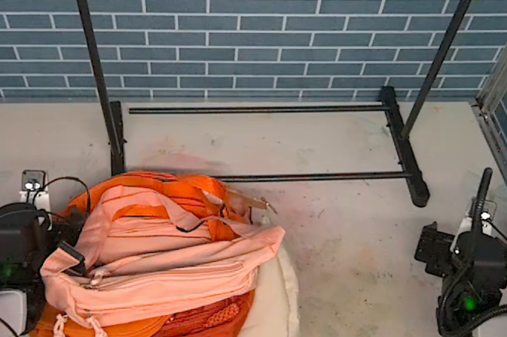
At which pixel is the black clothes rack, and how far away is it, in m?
(113, 111), 1.221 m
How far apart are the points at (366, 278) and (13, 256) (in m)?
0.593
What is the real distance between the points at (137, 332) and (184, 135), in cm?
52.3
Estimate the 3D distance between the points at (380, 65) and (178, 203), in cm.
56.3
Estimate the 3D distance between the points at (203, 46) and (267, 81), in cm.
17.1
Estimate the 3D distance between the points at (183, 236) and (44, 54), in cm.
54.0
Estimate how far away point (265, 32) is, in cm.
112.3
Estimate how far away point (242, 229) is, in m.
0.786
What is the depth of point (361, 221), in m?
1.051
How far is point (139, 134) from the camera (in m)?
1.172
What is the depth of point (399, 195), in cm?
108.7
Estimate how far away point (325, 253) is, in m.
0.997
